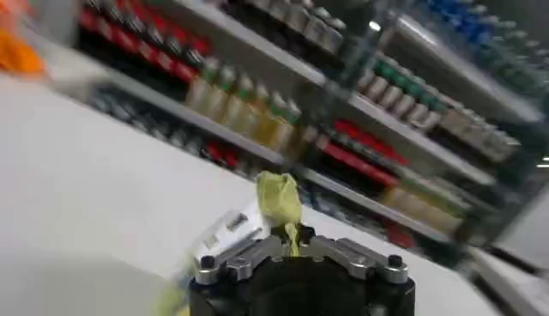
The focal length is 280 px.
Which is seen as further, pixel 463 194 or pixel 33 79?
pixel 463 194

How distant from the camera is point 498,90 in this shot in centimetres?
123.4

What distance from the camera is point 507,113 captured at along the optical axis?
1400 millimetres

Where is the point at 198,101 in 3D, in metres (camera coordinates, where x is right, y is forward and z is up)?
(-0.290, 1.069, 0.226)

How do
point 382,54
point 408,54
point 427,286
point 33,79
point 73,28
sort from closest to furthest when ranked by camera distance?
point 33,79 < point 427,286 < point 73,28 < point 382,54 < point 408,54

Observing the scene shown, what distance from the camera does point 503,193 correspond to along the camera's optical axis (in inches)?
51.68

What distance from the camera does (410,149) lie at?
1.594m

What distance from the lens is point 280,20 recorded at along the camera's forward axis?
3.410 ft

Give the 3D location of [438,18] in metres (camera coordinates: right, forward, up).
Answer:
(0.657, 1.128, 0.575)

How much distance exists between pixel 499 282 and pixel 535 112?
2.583 ft

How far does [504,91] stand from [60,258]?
161.1cm

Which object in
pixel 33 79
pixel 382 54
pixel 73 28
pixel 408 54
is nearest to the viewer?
pixel 33 79

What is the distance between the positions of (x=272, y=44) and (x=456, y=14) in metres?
0.752

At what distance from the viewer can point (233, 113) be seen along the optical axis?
1.099 meters

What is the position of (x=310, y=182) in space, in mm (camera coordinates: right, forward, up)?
(185, 1480, -108)

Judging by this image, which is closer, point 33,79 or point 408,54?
point 33,79

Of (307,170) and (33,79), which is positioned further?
(307,170)

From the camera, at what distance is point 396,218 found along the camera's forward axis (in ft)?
4.386

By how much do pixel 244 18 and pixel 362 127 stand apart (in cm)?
79.9

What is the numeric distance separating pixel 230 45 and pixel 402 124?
81.6cm

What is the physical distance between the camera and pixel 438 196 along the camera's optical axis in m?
1.352

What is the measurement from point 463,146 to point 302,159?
0.807 metres

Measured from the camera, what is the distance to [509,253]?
2.352 m
